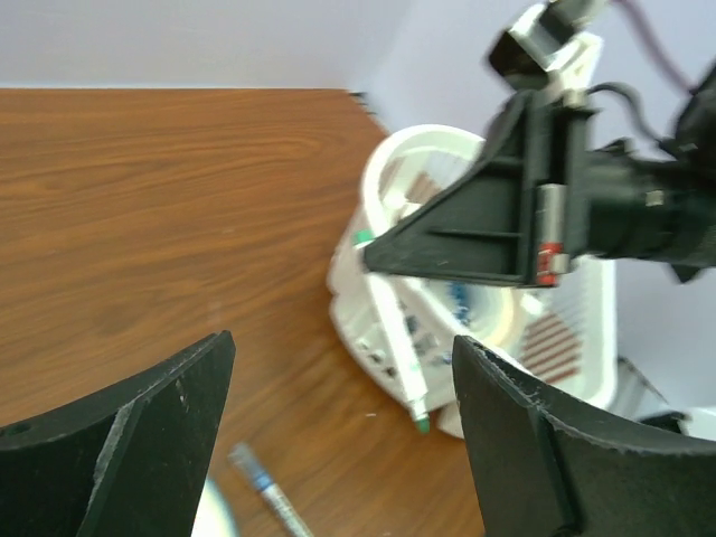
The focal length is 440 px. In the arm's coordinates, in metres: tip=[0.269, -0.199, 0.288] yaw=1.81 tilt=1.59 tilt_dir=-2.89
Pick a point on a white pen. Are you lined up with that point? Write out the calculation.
White pen: pixel (382, 291)
Spot straight below the gripper: (196, 528)
Gap right in the image ≈ 0.038 m
Gap up in the image ≈ 0.067 m
Image right, in the arm's axes = (cos(yaw), sin(yaw)) = (cos(1.81), sin(1.81)) = (-0.237, 0.972)
Image up, in the arm's axes = (-sin(yaw), cos(yaw)) = (-0.972, -0.237)
Move = gap right × image right + gap up × image up = 0.038 × (-0.237, 0.972) + 0.067 × (-0.972, -0.237) = (-0.074, 0.021) m
Target = tip + move = (0.269, -0.199) + (-0.074, 0.021) = (0.195, -0.178) m
Distance to move = √((-0.074)² + 0.021²) = 0.077 m
Lined up (within 0.02 m)? 0.077 ≥ 0.02, so no
